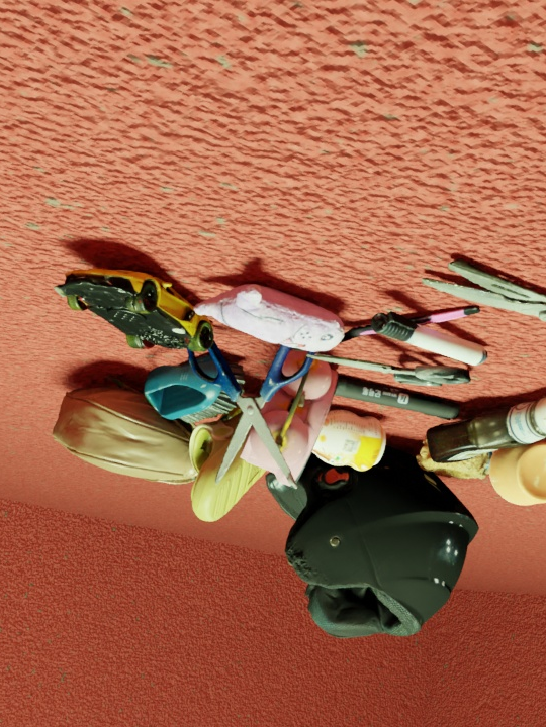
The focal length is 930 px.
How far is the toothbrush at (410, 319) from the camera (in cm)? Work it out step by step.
Edge pixels: (345, 333), (480, 308)
Actual span across the line of sight: about 10.9 cm
Span in pixels = sqrt((480 - 345)^2 + (333 - 308)^2) = 137 px
Depth = focal length * actual span / span in pixels = 930 * 10.9 / 137 = 74.0 cm
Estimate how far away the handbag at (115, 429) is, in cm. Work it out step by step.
Edge pixels: (54, 425), (196, 473)
Actual span across the line of sight: about 16.8 cm
Span in pixels = sqrt((196 - 54)^2 + (473 - 425)^2) = 150 px
Depth = focal length * actual span / span in pixels = 930 * 16.8 / 150 = 104.2 cm
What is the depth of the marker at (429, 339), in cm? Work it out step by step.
Edge pixels: (371, 319), (487, 358)
Actual span across the line of sight: about 9.4 cm
Span in pixels = sqrt((487 - 371)^2 + (358 - 319)^2) = 122 px
Depth = focal length * actual span / span in pixels = 930 * 9.4 / 122 = 71.7 cm
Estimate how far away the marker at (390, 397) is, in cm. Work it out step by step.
Edge pixels: (336, 385), (460, 411)
Actual span across the line of sight: about 12.6 cm
Span in pixels = sqrt((460 - 336)^2 + (411 - 385)^2) = 127 px
Depth = focal length * actual span / span in pixels = 930 * 12.6 / 127 = 92.3 cm
